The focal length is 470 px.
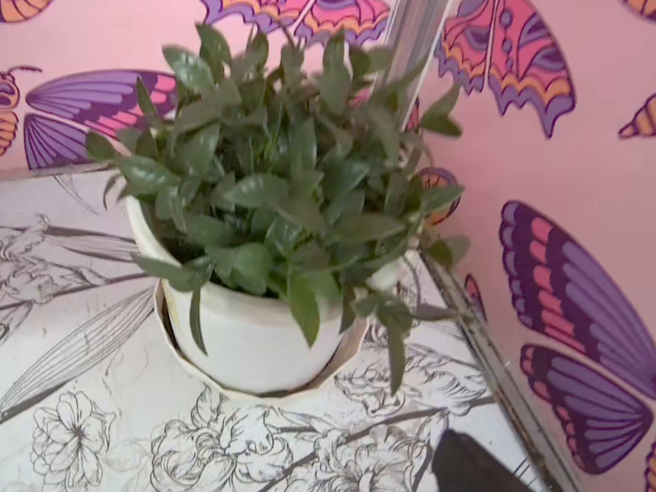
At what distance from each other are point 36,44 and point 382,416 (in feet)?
1.299

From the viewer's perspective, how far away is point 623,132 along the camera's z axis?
0.328 m

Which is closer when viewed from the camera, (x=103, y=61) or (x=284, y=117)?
(x=284, y=117)

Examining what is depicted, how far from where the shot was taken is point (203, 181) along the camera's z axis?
0.204m

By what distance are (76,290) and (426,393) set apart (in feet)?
0.906

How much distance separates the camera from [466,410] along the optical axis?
0.371 meters

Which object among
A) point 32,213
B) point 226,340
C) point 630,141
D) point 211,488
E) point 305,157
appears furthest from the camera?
point 32,213

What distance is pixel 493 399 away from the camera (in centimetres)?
38.1

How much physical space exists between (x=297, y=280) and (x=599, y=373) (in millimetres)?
270

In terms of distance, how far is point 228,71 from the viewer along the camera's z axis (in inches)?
8.41

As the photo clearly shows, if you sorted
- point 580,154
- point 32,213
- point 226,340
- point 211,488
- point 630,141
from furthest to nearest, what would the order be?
point 32,213, point 580,154, point 630,141, point 211,488, point 226,340

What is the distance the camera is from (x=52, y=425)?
29.3 cm

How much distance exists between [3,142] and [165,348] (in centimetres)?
26.8

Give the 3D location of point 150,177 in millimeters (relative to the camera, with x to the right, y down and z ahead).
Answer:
(-76, -27, 186)

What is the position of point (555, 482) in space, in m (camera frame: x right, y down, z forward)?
(0.144, 0.146, 0.381)

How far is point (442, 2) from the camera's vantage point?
1.423 ft

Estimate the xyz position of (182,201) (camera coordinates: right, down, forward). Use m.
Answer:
(-0.064, -0.018, 0.196)

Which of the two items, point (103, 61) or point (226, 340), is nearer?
point (226, 340)

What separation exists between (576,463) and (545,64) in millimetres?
267

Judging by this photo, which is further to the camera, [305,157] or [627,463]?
[627,463]

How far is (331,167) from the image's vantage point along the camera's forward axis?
20.8 centimetres

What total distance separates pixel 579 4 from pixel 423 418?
0.273m

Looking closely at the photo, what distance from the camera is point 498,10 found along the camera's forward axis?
0.393 metres
